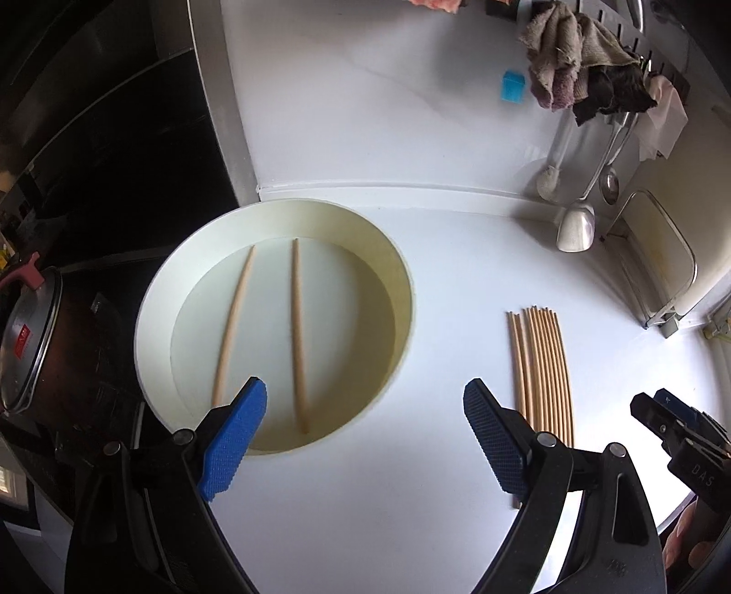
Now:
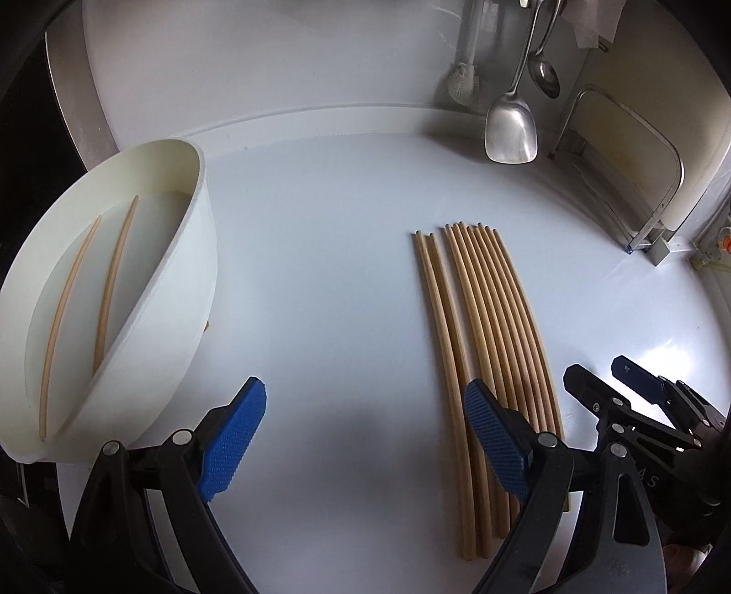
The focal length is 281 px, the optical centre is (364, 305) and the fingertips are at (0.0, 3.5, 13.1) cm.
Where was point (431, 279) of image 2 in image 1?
[516, 350]
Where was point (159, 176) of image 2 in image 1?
[320, 228]
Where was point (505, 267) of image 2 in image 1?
[558, 342]
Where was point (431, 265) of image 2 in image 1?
[517, 339]
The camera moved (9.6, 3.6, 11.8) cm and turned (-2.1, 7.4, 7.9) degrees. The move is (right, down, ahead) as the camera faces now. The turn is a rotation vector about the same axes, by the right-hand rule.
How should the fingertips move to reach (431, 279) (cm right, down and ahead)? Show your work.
Match in image 1: (516, 350)
Lens distortion: too large to triangulate
Estimated depth: about 19.8 cm
Right of the camera = (x - centre x) * depth / focal length = (431 - 364) * 19.8 / 281 = 4.7 cm
Down from the camera = (y - centre y) * depth / focal length = (279 - 305) * 19.8 / 281 = -1.8 cm
From the fingertips = (right, down, depth) - fingertips = (4.7, -1.8, 19.8) - (0.0, 3.5, 13.1) = (4.7, -5.3, 6.7) cm
Is that point where the fingertips would close? no
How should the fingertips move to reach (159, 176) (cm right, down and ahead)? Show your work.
Match in image 1: (320, 228)
Lens distortion: too large to triangulate
Estimated depth: about 20.0 cm
Right of the camera: about -20.3 cm
Down from the camera: about -12.7 cm
From the fingertips = (right, down, depth) - fingertips = (-20.3, -12.7, 20.0) - (0.0, 3.5, 13.1) = (-20.3, -16.2, 6.9) cm
Is that point where the fingertips would close? no
